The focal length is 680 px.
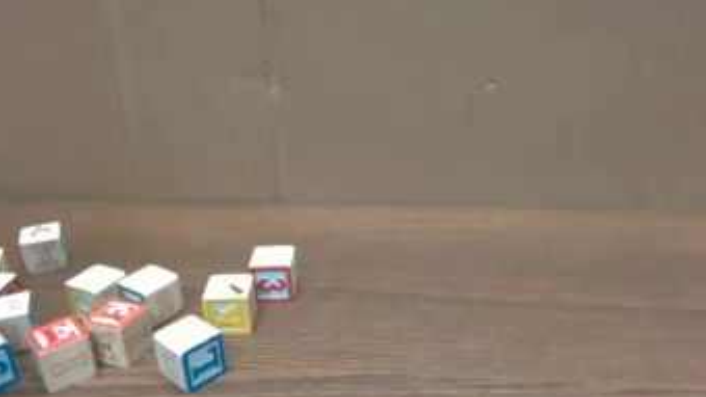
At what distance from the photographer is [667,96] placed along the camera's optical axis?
0.560 metres

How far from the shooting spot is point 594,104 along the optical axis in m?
0.572

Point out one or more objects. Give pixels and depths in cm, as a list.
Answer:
- brown cardboard wall (524, 28): 55.6 cm

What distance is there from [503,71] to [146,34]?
1.032 ft

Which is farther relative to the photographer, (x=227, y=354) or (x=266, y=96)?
(x=266, y=96)

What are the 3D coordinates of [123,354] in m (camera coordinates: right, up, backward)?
(-0.144, -0.098, -0.418)

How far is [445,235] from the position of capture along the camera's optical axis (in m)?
0.573

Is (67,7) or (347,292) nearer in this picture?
(347,292)

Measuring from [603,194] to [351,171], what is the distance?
227mm

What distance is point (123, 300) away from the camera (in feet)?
1.445

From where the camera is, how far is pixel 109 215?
0.653 metres

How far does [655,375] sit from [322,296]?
0.741 feet

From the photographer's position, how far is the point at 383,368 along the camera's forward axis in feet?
1.341

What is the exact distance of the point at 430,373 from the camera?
0.402 metres

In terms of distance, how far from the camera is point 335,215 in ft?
2.054

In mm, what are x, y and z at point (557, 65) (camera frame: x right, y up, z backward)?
(169, 109, -563)

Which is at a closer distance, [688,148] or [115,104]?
[688,148]

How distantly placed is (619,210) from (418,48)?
22.9 centimetres
